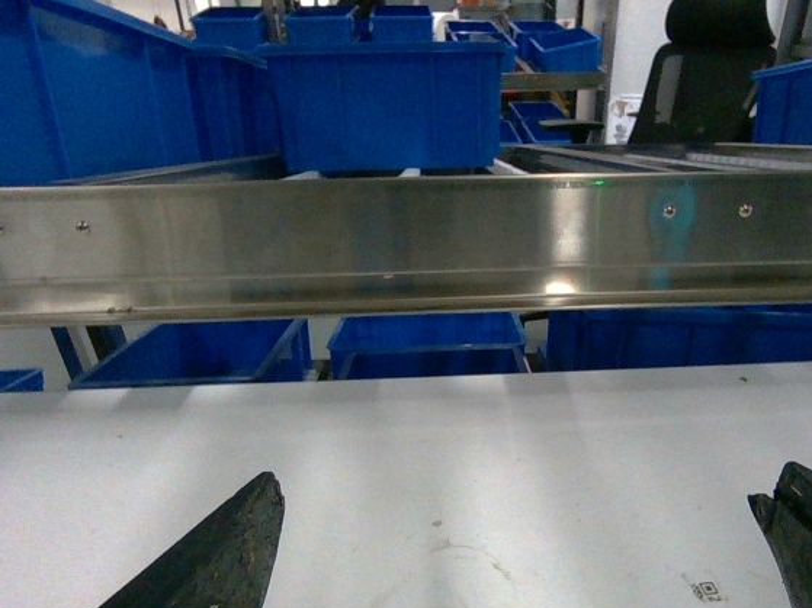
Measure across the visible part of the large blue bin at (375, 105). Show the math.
True size ≈ 31.1 cm
Endpoints: (279, 108), (498, 103)
Size in pixels = √((498 − 279)² + (108 − 103)²) = 219 px
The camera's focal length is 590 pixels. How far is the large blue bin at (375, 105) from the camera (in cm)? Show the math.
Distance from the camera = focal length × true size ÷ size in pixels = 590 × 31.1 ÷ 219 = 83.8 cm
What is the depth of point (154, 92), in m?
0.668
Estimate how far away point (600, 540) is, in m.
0.356
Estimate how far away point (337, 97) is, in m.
0.826
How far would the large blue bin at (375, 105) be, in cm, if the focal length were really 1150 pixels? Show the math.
Distance from the camera = focal length × true size ÷ size in pixels = 1150 × 31.1 ÷ 219 = 163.3 cm
